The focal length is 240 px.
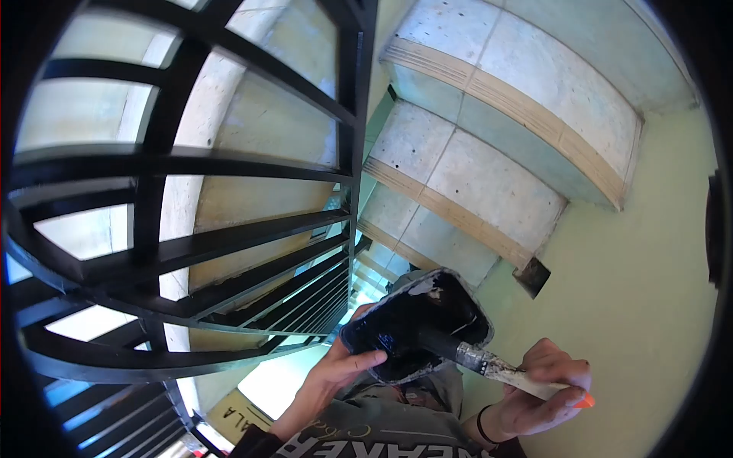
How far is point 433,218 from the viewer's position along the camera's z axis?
0.935m

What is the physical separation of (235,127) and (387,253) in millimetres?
1165

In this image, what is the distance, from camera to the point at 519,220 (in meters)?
0.576

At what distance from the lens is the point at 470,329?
25.2 centimetres

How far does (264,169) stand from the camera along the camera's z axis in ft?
0.794

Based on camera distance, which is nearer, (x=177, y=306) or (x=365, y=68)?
(x=177, y=306)

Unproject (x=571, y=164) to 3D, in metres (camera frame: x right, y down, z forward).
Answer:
(0.395, -0.126, 0.307)

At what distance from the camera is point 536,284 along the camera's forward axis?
65.1cm

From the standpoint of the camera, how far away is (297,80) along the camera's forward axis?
0.207 m

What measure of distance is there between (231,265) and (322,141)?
0.899 ft

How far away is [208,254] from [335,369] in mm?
222

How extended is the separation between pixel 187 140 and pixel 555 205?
84.9 cm

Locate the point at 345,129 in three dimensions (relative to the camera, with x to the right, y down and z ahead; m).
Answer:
(-0.037, -0.174, 0.381)

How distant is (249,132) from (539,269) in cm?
89.4

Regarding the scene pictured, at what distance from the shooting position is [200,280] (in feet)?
0.949

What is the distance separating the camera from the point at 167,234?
0.261 metres

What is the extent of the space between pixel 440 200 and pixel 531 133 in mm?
353

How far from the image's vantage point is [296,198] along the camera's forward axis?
44.0 centimetres

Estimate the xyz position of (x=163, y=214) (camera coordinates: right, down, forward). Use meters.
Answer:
(-0.308, -0.024, 0.257)
